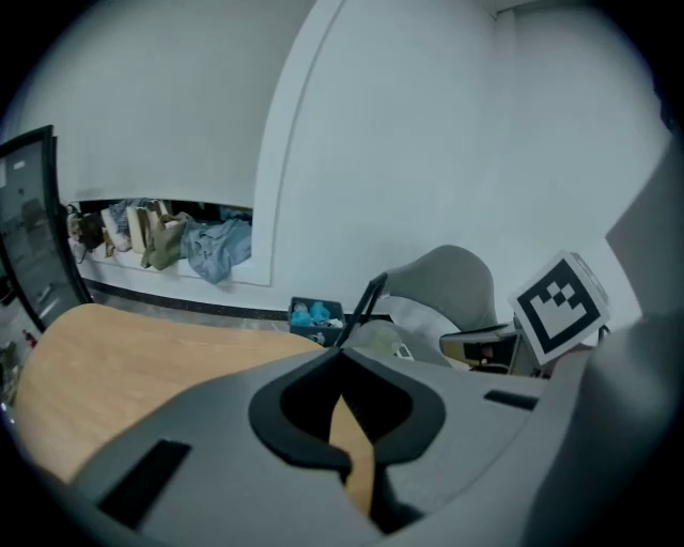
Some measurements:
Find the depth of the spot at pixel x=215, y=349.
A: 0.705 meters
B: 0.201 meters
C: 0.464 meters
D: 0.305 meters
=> D
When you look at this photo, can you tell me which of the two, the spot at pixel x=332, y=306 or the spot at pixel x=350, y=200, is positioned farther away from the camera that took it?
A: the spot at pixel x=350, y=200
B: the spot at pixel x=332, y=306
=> B
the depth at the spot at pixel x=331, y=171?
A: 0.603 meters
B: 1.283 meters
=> A
